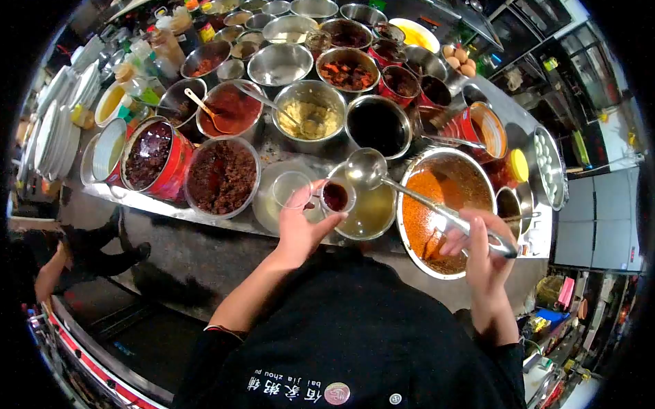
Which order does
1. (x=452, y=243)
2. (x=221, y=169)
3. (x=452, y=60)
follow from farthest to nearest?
(x=452, y=60)
(x=221, y=169)
(x=452, y=243)

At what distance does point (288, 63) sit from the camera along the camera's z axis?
45.3 centimetres

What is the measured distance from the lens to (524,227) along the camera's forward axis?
1.932 feet

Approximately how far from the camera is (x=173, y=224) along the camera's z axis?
1.23m

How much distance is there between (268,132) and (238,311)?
420mm

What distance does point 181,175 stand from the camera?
1.178ft

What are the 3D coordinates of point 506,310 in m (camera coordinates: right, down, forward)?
(0.249, 0.146, 0.184)

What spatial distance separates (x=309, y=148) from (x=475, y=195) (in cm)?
46.3

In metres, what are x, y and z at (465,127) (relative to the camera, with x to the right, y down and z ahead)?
(0.345, -0.196, 0.424)

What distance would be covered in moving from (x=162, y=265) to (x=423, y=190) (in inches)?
69.82

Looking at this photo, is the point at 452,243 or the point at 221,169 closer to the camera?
the point at 452,243

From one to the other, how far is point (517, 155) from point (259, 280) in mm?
699

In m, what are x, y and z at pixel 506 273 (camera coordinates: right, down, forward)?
(0.206, 0.079, 0.168)

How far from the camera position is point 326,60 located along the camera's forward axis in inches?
18.33

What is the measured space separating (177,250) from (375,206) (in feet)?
4.79

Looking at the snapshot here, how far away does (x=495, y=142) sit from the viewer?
0.45m

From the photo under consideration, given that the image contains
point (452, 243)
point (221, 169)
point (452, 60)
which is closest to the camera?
point (452, 243)

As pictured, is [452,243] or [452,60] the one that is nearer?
[452,243]

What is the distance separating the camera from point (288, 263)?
0.999 feet

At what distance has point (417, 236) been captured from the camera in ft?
1.59

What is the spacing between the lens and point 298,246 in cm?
30.4

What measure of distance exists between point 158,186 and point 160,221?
4.192 ft
